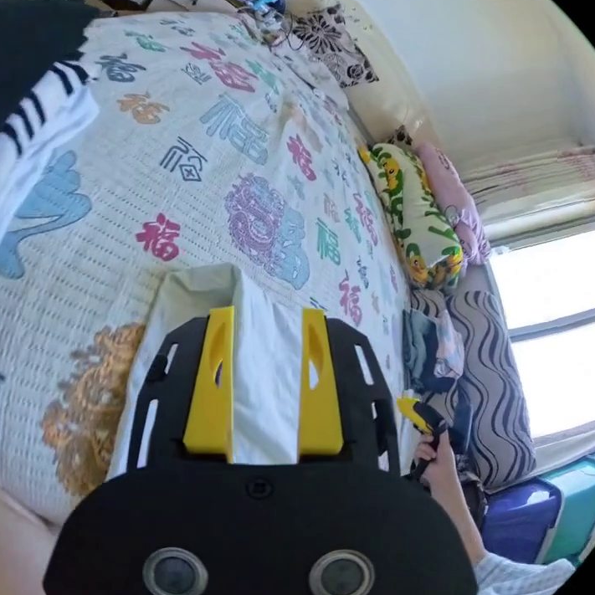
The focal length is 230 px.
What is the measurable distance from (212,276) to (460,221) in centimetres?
146.4

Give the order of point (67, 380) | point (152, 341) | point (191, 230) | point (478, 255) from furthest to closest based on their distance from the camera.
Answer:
point (478, 255) → point (191, 230) → point (152, 341) → point (67, 380)

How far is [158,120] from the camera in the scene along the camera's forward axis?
22.6cm

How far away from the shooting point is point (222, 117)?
13.04 inches

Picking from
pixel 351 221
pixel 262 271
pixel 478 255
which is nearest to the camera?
pixel 262 271

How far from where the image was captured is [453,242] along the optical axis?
43.15 inches

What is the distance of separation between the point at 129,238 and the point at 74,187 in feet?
0.262

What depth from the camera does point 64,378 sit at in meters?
0.116

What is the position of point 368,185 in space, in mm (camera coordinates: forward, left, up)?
(1122, -378, 575)

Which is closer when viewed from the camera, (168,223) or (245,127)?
(168,223)

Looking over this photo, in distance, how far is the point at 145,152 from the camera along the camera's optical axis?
0.207 metres

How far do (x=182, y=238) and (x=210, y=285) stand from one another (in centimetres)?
6.4

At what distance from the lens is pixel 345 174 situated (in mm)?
806

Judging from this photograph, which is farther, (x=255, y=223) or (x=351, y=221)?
(x=351, y=221)

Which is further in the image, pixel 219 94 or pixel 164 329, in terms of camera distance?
pixel 219 94

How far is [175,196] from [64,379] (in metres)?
0.221

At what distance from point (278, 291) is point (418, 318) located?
88.1 cm

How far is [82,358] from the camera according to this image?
132 mm

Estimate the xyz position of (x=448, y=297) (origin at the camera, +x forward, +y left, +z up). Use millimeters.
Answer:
(1305, -935, 5)

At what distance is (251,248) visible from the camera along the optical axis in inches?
12.65

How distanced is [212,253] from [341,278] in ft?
1.089

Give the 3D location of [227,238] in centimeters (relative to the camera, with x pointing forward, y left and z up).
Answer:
(28.9, 9.0, 7.7)

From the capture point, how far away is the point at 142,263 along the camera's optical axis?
0.193m
